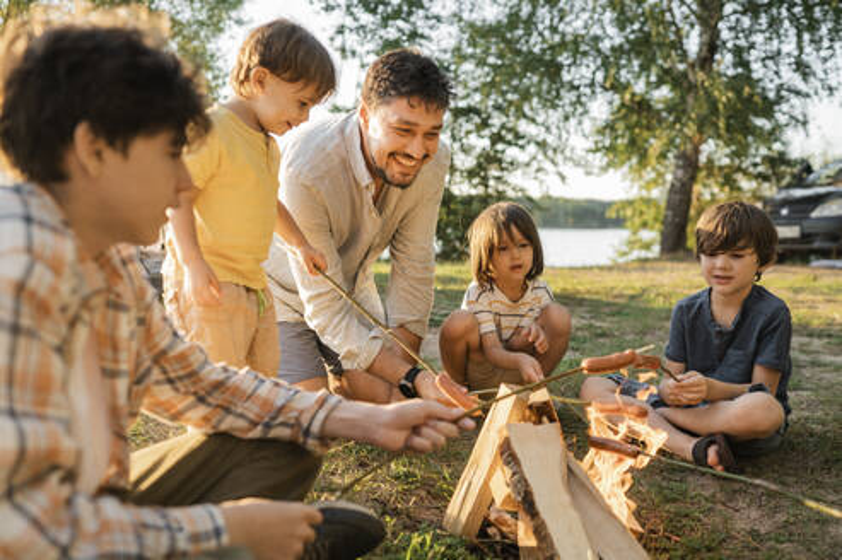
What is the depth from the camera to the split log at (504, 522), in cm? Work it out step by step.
Edges: (491, 507), (516, 541)
Actual size across the line of sight: about 14.5 cm
Size in the image = sqrt((516 - 491)^2 + (541 - 507)^2) = 42 px
Focal length: about 690 px
Depth = focal length * actual size / size in the image = 690 * 14.5 / 42 = 238.2 cm
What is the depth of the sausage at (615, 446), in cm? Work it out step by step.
Edges: (587, 439), (644, 453)
Actual size across the line of sight: about 20.5 cm
Size in the image = sqrt((644 - 587)^2 + (453 - 439)^2) = 59 px
Depth = focal length * actual size / size in the image = 690 * 20.5 / 59 = 239.7 cm
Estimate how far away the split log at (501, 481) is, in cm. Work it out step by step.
Edges: (498, 459), (514, 511)
Actual size across the line of sight: about 17.6 cm
Size in the image = sqrt((514 - 498)^2 + (511 - 459)^2) = 54 px
Depth = focal length * actual size / size in the image = 690 * 17.6 / 54 = 224.9 cm
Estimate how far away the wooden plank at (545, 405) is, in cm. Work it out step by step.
Edges: (543, 387), (543, 423)
Actual size across the line of sight: about 12.5 cm
Size in the image = 423 - 387 = 36 px
Depth = focal length * actual size / size in the image = 690 * 12.5 / 36 = 239.6 cm
